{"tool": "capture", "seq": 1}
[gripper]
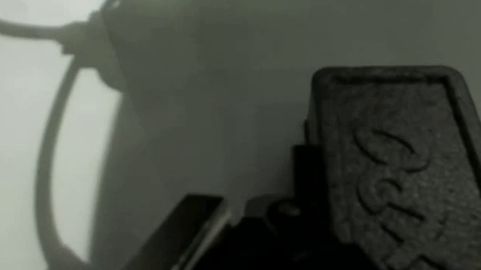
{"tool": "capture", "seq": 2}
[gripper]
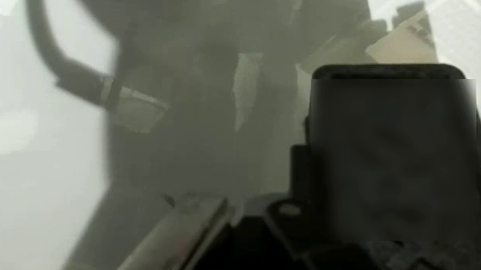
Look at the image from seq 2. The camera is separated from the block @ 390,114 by 15.6 centimeters.
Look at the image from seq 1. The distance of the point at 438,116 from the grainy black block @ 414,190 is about 2.9 centimeters.
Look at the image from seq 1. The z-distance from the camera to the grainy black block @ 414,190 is 14.1 centimeters.
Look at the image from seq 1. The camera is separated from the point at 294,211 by 12.1 centimeters.
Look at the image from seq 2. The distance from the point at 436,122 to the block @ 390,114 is 1.3 centimeters.
